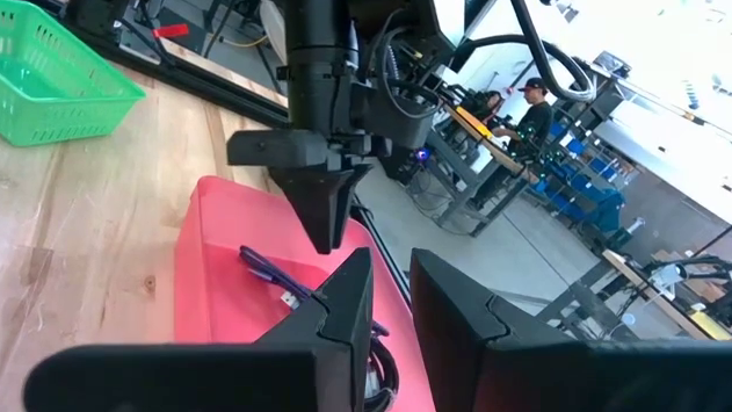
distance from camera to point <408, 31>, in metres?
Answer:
0.256 m
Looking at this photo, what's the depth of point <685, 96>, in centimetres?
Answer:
403.3 cm
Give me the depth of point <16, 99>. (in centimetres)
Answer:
27.6 cm
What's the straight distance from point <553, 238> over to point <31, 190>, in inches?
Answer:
192.0 in
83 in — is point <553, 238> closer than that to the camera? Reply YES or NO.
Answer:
NO
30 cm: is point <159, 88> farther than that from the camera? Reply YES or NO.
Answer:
YES
